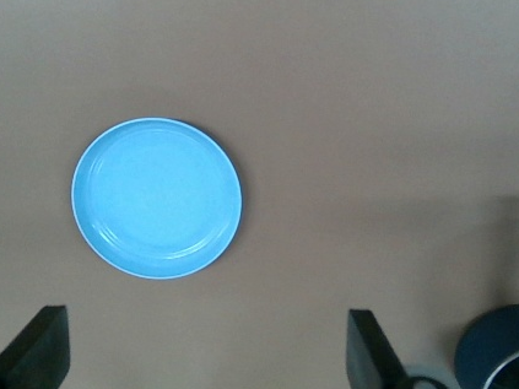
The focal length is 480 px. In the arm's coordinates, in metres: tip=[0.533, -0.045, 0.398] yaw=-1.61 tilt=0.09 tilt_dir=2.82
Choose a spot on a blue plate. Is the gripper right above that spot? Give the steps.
Blue plate: pixel (157, 185)
Going straight down, the gripper lands at: (239, 129)
Gap right in the picture ≈ -0.098 m
Gap up in the picture ≈ -0.067 m
Picture right, in the arm's axes = (cos(yaw), sin(yaw)) = (cos(-1.61), sin(-1.61)) = (-0.039, -0.999)
Picture up, in the arm's axes = (-sin(yaw), cos(yaw)) = (0.999, -0.039)
Move = gap right × picture right + gap up × picture up = -0.098 × (-0.039, -0.999) + (-0.067) × (0.999, -0.039) = (-0.063, 0.101) m
New position = tip + move = (0.533, -0.045) + (-0.063, 0.101) = (0.470, 0.056) m
Length of the move = √((-0.063)² + 0.101²) = 0.119 m
Lined up (within 0.02 m)? 0.119 ≥ 0.02, so no
